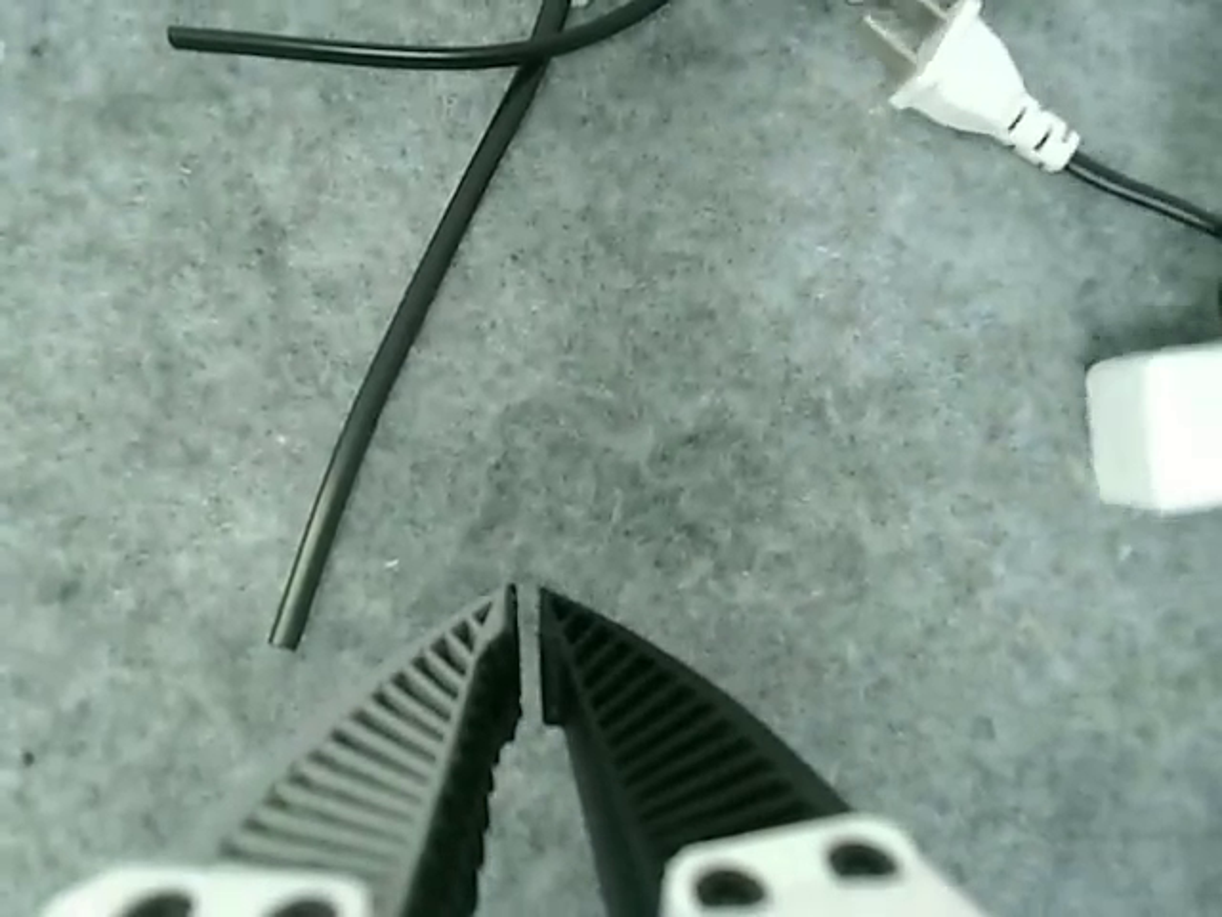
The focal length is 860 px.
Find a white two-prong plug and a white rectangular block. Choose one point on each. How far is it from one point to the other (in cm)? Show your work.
White two-prong plug: at (965, 67), depth ≈ 17.6 cm
White rectangular block: at (1154, 425), depth ≈ 17.2 cm
Difference across the image ≈ 8.1 cm
Depth difference = 17.6 − 17.2 = 0.4 cm
Distance = √(difference across the image² + depth difference²) = √(8.1² + 0.4²) = 8.1 cm
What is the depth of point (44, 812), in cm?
14.6
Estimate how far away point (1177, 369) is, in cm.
16.9
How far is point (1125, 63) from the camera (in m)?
0.193
